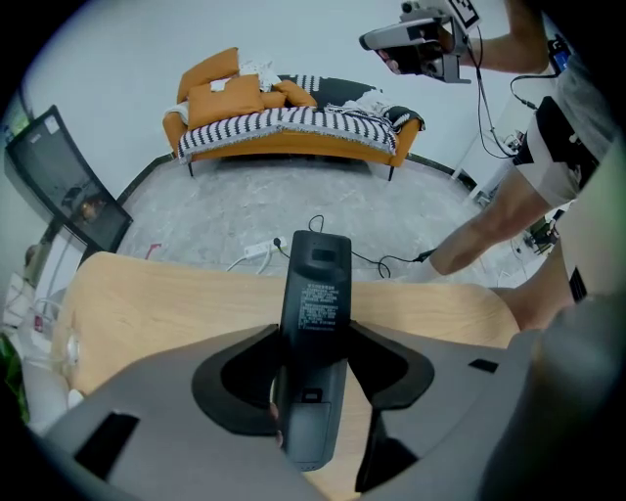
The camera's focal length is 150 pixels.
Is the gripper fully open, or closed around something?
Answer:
Closed around something
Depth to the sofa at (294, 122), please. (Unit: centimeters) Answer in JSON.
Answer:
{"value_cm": 70}
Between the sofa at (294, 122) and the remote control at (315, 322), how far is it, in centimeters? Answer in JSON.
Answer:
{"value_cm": 102}
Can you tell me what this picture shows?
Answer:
A gripper holds a dark remote control over a light wooden table, with an orange sofa against the far wall and a person standing at the right holding a similar device.
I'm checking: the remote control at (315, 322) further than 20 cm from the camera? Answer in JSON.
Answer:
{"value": false}
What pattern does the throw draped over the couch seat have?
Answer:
It has black and white stripes.
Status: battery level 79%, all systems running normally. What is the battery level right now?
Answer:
79%
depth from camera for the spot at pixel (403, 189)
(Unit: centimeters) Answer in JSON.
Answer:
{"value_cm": 107}
